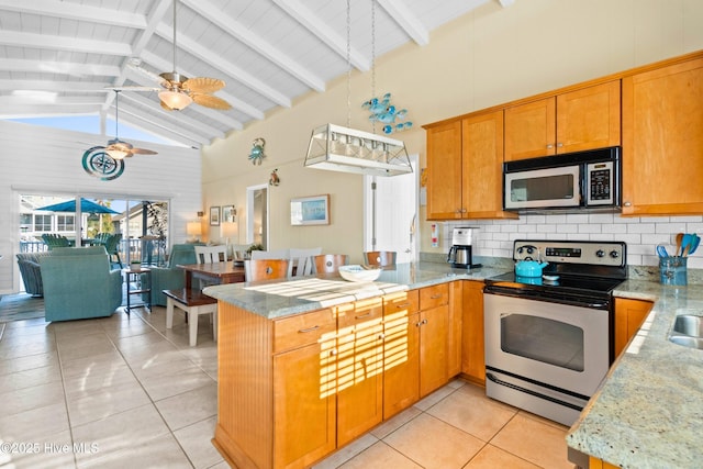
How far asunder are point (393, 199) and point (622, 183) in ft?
7.93

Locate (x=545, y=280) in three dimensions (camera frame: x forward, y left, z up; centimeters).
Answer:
(246, -137, -33)

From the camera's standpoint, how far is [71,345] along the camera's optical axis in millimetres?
3752

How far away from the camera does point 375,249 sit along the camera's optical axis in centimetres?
459

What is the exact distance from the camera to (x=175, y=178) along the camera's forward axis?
338 inches

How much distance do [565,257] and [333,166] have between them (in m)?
1.97

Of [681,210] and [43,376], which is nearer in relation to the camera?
[681,210]

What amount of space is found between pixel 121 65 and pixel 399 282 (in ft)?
20.2

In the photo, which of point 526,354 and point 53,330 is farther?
point 53,330

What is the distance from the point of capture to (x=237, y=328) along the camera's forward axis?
72.3 inches

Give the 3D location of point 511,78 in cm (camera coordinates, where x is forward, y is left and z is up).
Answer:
(317, -146, 142)

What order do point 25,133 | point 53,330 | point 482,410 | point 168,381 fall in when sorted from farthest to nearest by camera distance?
1. point 25,133
2. point 53,330
3. point 168,381
4. point 482,410

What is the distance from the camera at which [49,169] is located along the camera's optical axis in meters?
7.11

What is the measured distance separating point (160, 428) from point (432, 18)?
4.28 metres

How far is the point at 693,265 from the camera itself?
2312 millimetres

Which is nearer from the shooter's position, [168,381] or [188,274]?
[168,381]

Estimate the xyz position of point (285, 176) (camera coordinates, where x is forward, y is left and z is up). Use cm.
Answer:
(604, 115, 101)

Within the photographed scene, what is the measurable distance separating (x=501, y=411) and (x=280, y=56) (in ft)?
15.3

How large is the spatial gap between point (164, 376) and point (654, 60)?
14.9 feet

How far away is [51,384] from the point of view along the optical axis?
2822 millimetres

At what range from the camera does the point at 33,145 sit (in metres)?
6.94

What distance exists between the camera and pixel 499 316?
2471 mm

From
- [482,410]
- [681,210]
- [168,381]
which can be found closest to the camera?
[681,210]
